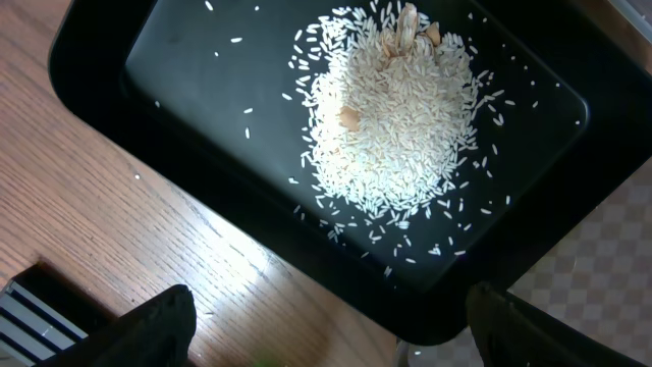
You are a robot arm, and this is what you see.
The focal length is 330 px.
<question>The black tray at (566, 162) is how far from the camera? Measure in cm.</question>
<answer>20.1 cm</answer>
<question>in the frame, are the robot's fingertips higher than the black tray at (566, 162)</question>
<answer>no</answer>
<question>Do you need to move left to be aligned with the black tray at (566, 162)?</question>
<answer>no</answer>
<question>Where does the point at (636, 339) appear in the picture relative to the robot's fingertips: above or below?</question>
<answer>below</answer>
